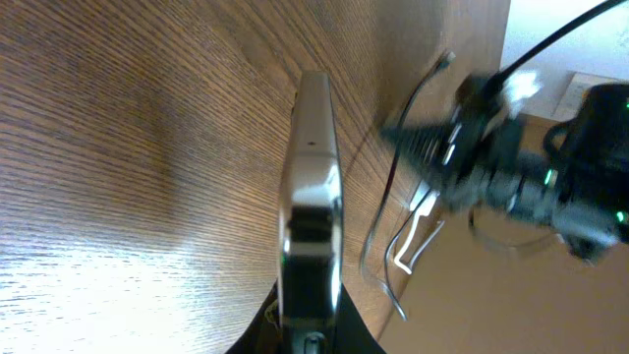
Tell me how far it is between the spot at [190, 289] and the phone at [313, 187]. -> 15.0cm.
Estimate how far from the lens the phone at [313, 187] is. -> 6.0cm.
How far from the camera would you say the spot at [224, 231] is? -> 18.3cm.
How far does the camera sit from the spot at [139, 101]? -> 11.9cm.
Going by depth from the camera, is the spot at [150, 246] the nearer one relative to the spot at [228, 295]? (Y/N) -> Y.
